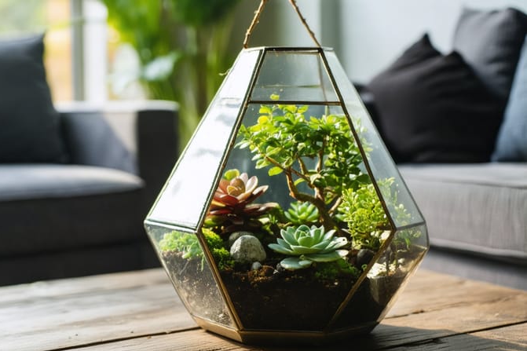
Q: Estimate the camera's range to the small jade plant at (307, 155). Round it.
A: 116 cm
